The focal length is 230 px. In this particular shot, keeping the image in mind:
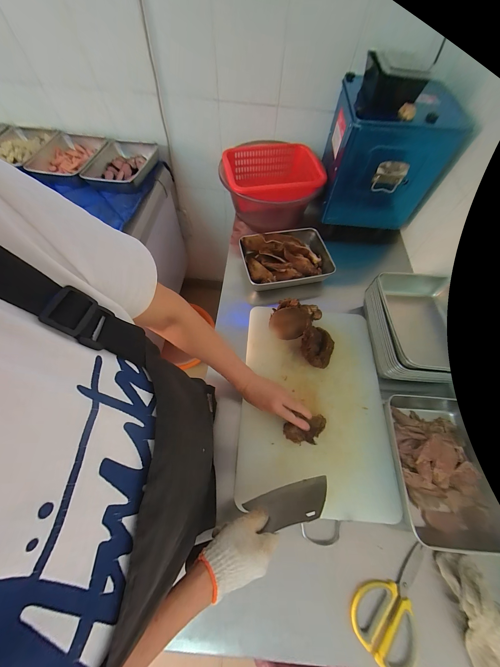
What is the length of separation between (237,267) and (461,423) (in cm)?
73.7

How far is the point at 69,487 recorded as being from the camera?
11.9cm

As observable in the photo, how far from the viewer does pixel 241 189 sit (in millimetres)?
678

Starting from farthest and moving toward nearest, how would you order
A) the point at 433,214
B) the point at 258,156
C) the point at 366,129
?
the point at 258,156
the point at 433,214
the point at 366,129

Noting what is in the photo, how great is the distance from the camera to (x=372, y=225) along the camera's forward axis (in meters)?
0.764

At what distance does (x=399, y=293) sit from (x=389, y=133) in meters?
0.380

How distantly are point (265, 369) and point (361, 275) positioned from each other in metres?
0.638

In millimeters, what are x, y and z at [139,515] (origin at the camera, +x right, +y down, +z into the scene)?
(-70, 116, 145)

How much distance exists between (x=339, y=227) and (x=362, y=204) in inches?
3.94

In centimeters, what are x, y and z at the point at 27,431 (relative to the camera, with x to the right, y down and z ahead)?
(-10.7, 4.7, 11.0)

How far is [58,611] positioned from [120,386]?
0.106m

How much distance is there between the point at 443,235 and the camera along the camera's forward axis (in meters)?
0.703

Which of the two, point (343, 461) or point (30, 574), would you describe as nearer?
point (30, 574)

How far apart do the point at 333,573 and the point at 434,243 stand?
90.4 cm

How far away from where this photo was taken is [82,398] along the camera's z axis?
13.1cm

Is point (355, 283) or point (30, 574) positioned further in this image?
point (355, 283)

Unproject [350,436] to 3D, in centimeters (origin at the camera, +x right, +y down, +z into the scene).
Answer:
(21.2, 21.6, 48.1)

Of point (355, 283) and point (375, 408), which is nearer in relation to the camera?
point (375, 408)

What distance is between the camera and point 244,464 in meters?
0.465

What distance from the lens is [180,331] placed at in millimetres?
360

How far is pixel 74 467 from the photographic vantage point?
0.402 ft

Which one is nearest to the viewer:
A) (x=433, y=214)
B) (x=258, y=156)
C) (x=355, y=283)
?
(x=433, y=214)

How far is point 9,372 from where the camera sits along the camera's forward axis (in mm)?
110
